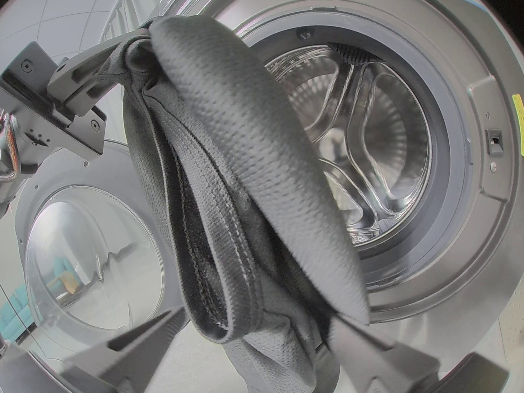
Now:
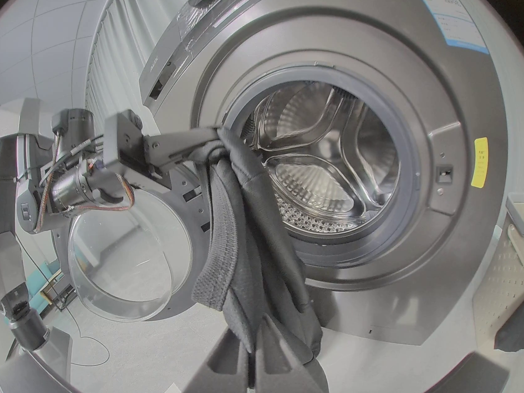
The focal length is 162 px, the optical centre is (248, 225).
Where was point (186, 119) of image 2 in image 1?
hidden
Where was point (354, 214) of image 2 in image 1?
[363, 225]
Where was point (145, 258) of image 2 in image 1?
[109, 277]
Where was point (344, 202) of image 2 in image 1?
[351, 212]
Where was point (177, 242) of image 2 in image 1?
[145, 260]
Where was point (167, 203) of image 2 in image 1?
[133, 208]
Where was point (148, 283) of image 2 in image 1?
[115, 308]
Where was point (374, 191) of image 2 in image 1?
[386, 196]
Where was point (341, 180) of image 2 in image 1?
[348, 185]
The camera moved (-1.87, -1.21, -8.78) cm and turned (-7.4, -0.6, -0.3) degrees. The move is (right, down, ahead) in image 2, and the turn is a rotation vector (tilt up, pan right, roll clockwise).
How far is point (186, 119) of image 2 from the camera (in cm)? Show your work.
Same point in image 1: hidden, so can't triangulate
Depth by eye ≈ 27.6 cm
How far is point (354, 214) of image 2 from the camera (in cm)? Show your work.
Same point in image 1: (363, 225)
Lens distortion: too large to triangulate
Depth by eye ≈ 49.7 cm
